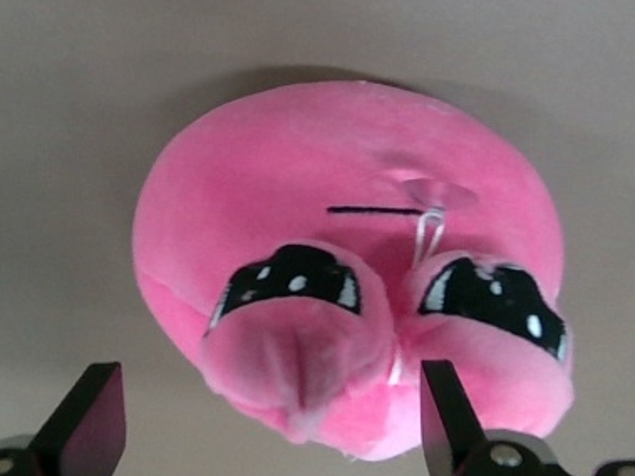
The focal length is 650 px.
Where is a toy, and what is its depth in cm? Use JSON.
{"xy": [337, 233], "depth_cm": 22.4}
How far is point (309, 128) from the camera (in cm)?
24.9
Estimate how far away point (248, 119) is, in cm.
25.9
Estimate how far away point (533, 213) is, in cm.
25.8
